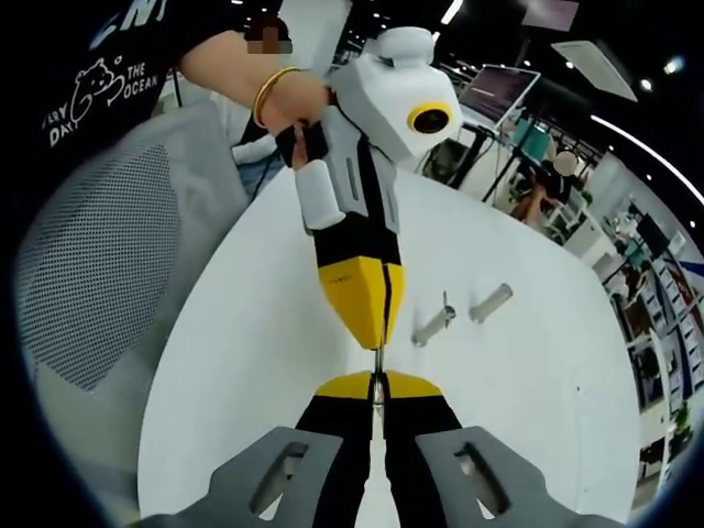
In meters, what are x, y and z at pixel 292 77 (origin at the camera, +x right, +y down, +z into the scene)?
(-0.052, -0.133, 0.115)

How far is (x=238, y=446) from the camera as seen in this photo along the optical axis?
122mm

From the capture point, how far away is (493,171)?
1753mm

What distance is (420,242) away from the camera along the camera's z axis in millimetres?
343

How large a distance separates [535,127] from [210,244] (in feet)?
6.492

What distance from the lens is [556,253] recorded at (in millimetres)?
538

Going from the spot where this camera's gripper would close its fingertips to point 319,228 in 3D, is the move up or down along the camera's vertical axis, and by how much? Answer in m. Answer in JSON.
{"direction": "up", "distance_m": 0.081}

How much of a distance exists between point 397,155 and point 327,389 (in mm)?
154

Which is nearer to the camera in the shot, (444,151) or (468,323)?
(468,323)

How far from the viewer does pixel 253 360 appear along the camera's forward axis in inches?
6.84

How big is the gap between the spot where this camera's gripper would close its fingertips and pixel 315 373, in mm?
82

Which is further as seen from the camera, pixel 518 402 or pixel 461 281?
pixel 461 281

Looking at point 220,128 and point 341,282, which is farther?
point 220,128

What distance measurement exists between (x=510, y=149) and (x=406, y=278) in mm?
1832

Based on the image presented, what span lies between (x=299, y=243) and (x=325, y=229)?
175 millimetres

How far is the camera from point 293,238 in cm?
27.6

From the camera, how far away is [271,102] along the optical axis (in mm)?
127

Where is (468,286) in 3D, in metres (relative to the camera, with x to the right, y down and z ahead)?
(0.145, 0.025, 0.312)

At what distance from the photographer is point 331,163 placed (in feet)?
0.327

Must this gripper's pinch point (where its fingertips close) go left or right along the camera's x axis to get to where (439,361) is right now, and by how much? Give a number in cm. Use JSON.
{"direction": "right", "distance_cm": 7.3}

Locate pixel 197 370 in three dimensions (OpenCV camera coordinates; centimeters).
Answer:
(-14.6, 8.7, 14.8)

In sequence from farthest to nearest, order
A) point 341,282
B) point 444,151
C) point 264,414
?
point 444,151 > point 264,414 > point 341,282

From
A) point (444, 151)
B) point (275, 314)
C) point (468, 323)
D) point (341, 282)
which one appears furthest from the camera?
point (444, 151)

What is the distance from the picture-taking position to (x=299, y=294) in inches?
9.06

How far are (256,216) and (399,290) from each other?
0.236 metres

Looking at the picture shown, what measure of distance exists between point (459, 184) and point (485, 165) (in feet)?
4.380

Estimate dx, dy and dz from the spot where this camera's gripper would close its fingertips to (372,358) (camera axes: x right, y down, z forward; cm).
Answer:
(0.1, 2.2, 8.3)
